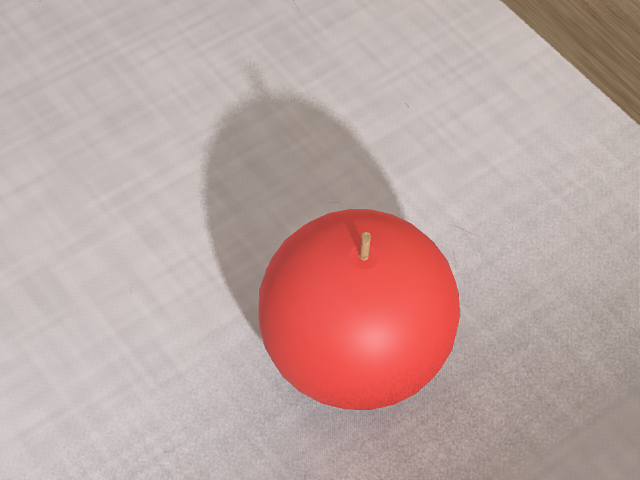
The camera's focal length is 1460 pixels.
Operator: How far off is point column 295, row 269 from whoever took this picture? Measure in cm. Leave out the unit.
Robot: 41.4
Operator: Depth estimate for point column 257, row 395, please. Measure in cm. Leave out the unit.
Robot: 44.7
Operator: Any idea how far point column 340, row 371 is from point column 295, row 269? Measure in cm. Leave out the unit.
Robot: 3.1
Operator: What depth would a depth sensor at the camera report for point column 285, row 342? Measure in cm. Leave out the unit.
Robot: 41.4
Operator: Judging from the image, how far is point column 285, row 342 from point column 444, row 274? Measure in cm. Leave out the unit.
Robot: 5.0
Operator: the depth at point column 444, row 274? Measure in cm. Leave out the unit.
Robot: 42.1
Operator: depth from camera for point column 314, row 396
Measure in cm. Leave out the unit.
Robot: 42.4
